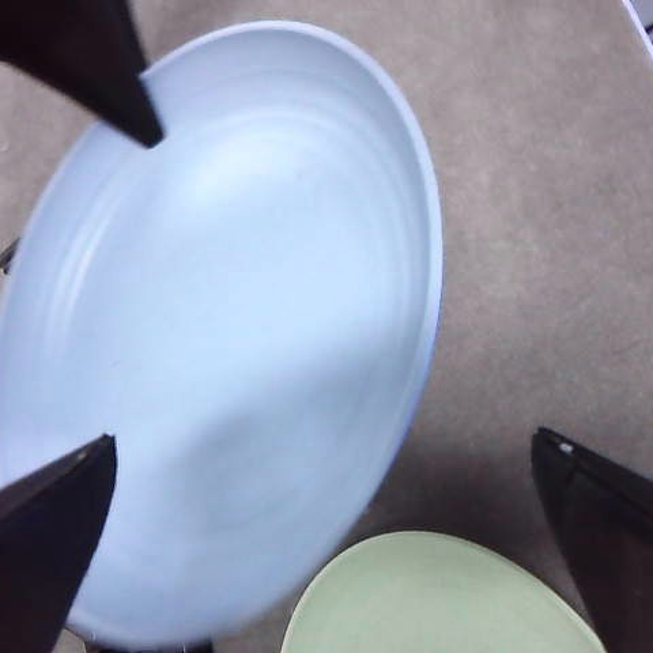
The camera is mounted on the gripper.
how far is the green plate at (x=411, y=592) off the gripper line vertically in the hand cam
A) 176 millimeters up
B) 176 millimeters down
B) 176 millimeters down
Determine the axial distance between the fingertips and the green plate at (x=411, y=592).
A) 98 millimeters
B) 145 millimeters
B) 145 millimeters
right shift needed to reach the green plate at (x=411, y=592)?
A) No
B) Yes
B) Yes
